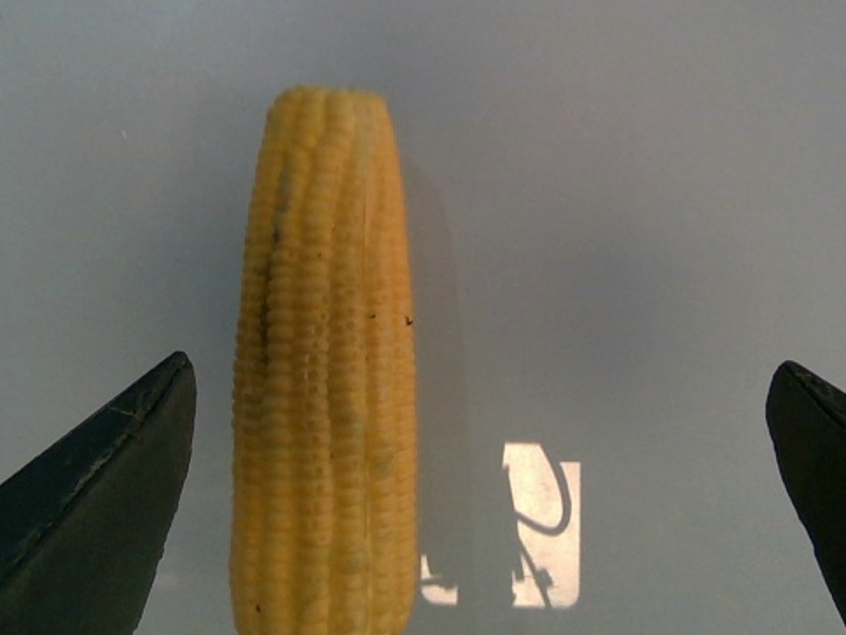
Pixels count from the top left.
Report the horizontal and vertical correction that brings the gripper in line with the corn at pixel (322,394).
a: 3 cm to the left and 5 cm up b: 3 cm to the right and 5 cm up c: 3 cm to the left and 5 cm down d: 3 cm to the right and 5 cm down
c
How far is it, along the gripper's heading, from the fingertips to the corn at pixel (322,394)?
a: 5 cm b: 2 cm c: 3 cm
a
